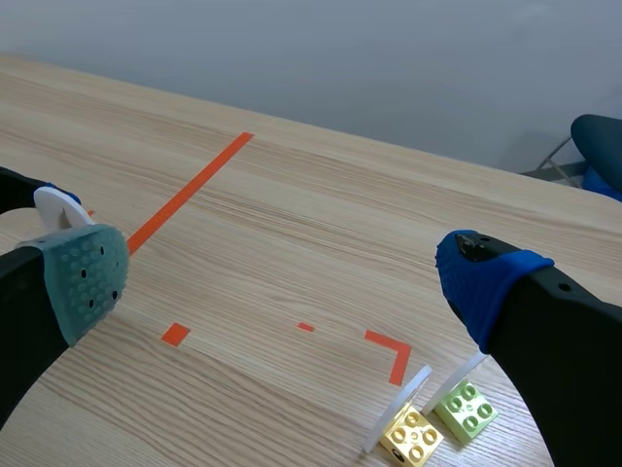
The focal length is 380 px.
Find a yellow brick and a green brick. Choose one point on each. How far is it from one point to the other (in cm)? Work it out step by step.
Yellow brick: at (409, 438), depth ≈ 27.0 cm
Green brick: at (465, 411), depth ≈ 28.8 cm
Difference in the image plane ≈ 4.8 cm
Depth difference = 28.8 - 27.0 = 1.8 cm
Straight-line distance = √(difference in the image plane² + depth difference²) = √(4.8² + 1.8²) = 5.1 cm
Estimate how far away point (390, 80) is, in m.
1.127
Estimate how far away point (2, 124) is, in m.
0.593
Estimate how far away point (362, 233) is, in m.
0.444
